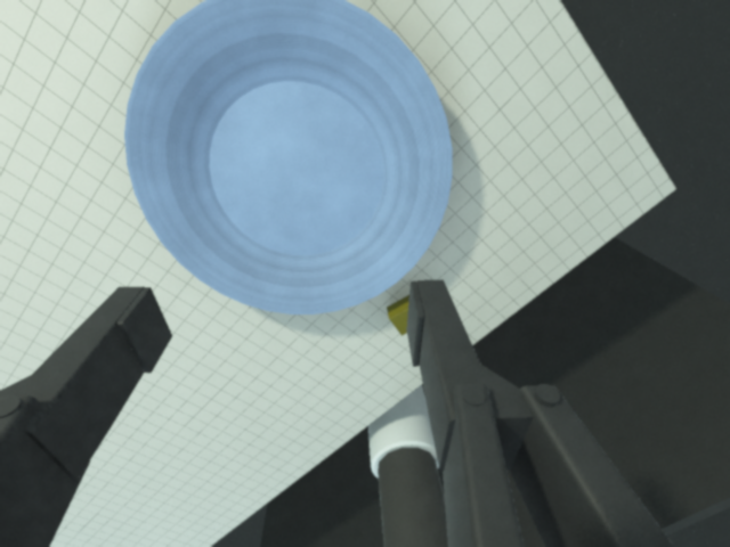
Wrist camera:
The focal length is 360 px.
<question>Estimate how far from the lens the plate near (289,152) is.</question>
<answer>27.9 cm</answer>
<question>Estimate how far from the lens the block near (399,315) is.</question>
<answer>33.9 cm</answer>
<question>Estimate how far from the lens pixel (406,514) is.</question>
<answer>37.0 cm</answer>
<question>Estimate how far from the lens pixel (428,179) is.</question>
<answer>28.2 cm</answer>
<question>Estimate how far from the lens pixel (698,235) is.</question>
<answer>133.5 cm</answer>
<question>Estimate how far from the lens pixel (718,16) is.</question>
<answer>100.1 cm</answer>
